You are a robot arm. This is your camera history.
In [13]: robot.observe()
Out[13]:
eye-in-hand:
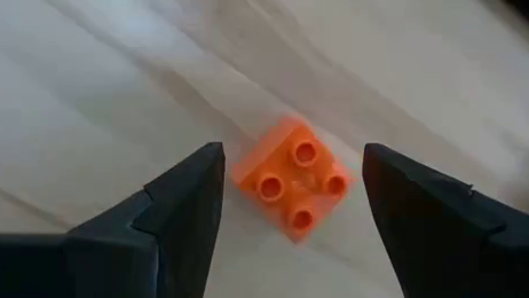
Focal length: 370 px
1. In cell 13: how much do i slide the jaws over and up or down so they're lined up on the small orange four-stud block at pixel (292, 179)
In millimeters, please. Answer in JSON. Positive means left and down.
{"left_mm": 1, "down_mm": 16}
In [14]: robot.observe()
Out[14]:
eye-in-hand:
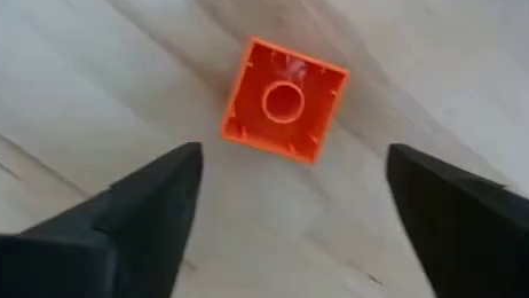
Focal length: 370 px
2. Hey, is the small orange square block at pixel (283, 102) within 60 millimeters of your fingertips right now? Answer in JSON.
{"answer": true}
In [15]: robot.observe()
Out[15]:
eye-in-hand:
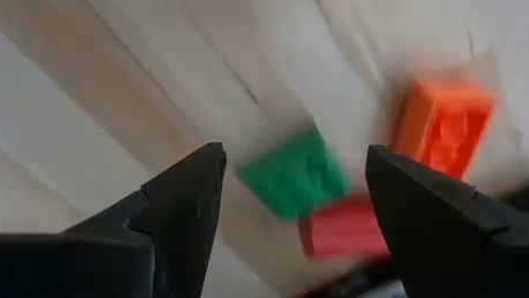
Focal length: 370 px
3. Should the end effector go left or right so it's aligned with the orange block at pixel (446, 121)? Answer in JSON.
{"answer": "right"}
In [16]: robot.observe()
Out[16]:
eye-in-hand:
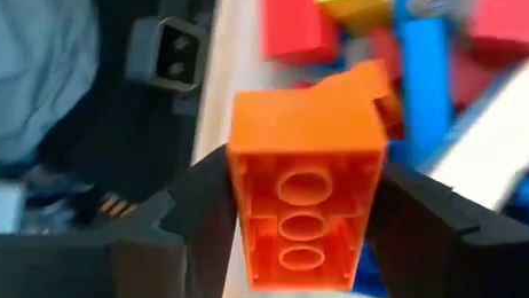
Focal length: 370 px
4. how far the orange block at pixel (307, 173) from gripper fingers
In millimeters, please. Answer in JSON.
{"answer_mm": 30}
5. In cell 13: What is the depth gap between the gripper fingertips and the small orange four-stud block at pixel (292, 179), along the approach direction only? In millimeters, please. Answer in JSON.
{"answer_mm": 15}
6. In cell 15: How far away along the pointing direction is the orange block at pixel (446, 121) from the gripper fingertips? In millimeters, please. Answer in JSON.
{"answer_mm": 58}
